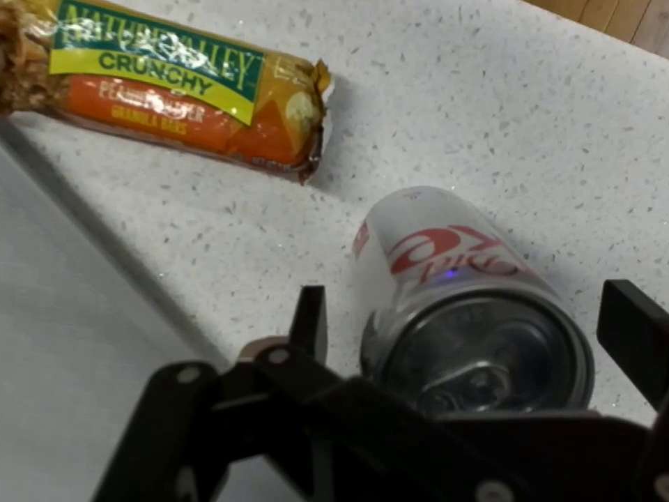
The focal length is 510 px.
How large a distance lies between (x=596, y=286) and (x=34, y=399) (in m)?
0.255

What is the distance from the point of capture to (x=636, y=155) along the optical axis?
0.201m

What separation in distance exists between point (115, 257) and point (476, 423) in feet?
0.556

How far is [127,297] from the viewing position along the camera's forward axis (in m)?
0.209

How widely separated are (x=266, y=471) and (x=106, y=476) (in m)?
0.178

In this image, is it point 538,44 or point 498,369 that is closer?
point 498,369

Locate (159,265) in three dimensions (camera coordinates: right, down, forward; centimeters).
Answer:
(-7.2, 0.6, 21.8)

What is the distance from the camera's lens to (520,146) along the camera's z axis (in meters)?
0.201

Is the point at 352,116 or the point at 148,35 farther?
the point at 352,116

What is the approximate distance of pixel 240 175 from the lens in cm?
20.6

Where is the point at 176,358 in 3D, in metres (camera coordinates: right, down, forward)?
(-0.065, 0.044, 0.217)

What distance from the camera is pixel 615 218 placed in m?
0.210

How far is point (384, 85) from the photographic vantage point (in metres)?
0.194

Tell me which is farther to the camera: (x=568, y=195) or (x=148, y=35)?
(x=568, y=195)

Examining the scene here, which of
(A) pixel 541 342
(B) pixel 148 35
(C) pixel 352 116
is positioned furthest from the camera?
(C) pixel 352 116

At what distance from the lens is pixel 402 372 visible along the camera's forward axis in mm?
116

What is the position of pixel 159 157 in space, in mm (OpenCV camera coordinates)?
(-68, -36, 204)

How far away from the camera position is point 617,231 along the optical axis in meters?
0.212

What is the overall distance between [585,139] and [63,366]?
241 millimetres

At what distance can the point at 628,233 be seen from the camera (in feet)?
0.695

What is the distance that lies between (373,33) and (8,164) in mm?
140

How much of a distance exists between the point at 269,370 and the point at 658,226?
0.186 metres

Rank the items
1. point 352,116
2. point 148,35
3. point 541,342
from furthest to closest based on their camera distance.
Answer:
point 352,116
point 148,35
point 541,342
